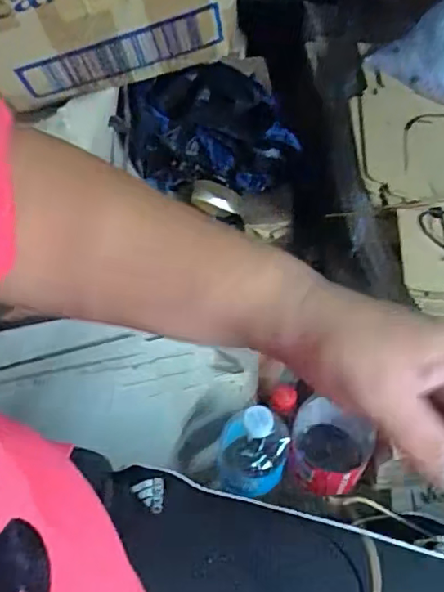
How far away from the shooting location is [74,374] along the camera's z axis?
60.1 cm

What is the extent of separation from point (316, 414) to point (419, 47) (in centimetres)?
40.3

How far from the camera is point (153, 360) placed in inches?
23.96

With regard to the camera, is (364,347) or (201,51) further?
(201,51)

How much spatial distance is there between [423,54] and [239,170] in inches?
8.52

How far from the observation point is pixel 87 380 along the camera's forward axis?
1.989 feet

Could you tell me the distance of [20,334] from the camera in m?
0.584

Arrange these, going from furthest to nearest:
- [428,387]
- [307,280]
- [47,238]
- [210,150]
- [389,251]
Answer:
1. [210,150]
2. [389,251]
3. [47,238]
4. [307,280]
5. [428,387]

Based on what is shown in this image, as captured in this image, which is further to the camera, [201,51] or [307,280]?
[201,51]

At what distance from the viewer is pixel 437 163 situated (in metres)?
0.494

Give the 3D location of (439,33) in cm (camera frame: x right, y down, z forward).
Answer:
(21.2, -25.4, 53.3)

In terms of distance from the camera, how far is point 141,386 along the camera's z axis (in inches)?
24.52

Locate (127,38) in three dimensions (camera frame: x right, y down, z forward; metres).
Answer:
(-0.069, -0.193, 0.438)

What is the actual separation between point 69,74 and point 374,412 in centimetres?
36.5

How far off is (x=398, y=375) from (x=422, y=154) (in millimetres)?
328

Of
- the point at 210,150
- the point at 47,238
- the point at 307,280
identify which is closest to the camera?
the point at 307,280

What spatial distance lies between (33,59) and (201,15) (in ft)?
0.424

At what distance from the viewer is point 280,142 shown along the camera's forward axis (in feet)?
1.867

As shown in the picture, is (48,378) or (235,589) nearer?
(235,589)

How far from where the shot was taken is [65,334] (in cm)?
58.5

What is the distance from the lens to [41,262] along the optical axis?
29.7 cm

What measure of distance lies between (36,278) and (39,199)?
0.131 ft

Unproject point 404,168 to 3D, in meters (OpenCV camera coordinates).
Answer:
(0.166, -0.116, 0.496)
